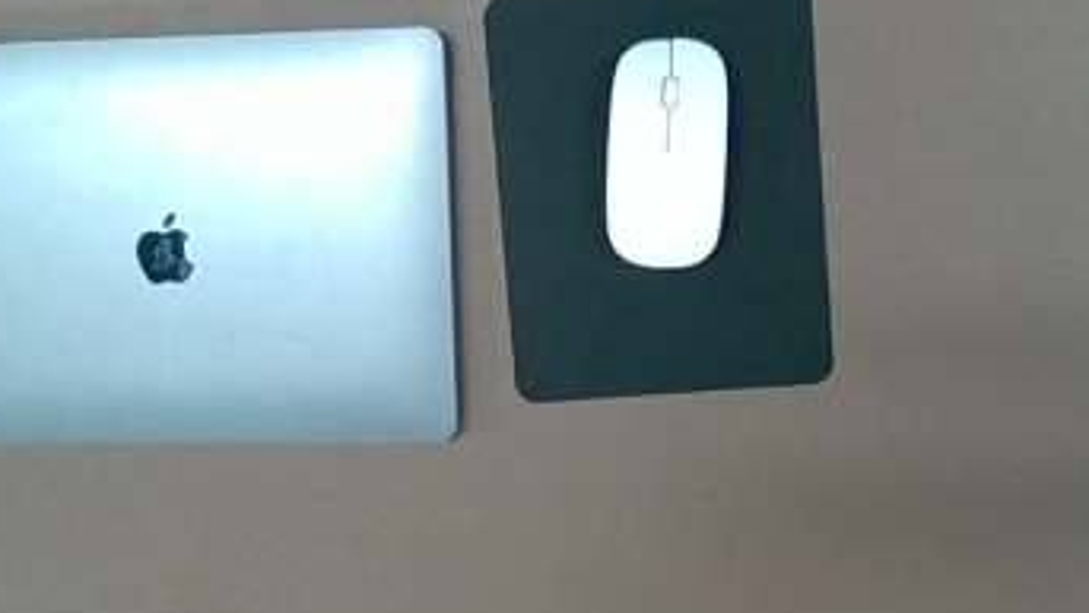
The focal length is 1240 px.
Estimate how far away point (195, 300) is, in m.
0.644
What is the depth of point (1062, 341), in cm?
62.4
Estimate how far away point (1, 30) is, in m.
0.641
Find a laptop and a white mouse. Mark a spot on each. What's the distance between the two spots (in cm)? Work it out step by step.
Laptop: pixel (179, 239), depth: about 64.1 cm
White mouse: pixel (668, 112), depth: about 60.8 cm
Difference in the image plane: about 25.9 cm
Depth difference = 64.1 - 60.8 = 3.3 cm
Total distance = sqrt(difference in the image plane^2 + depth difference^2) = sqrt(25.9^2 + 3.3^2) = 26.1 cm
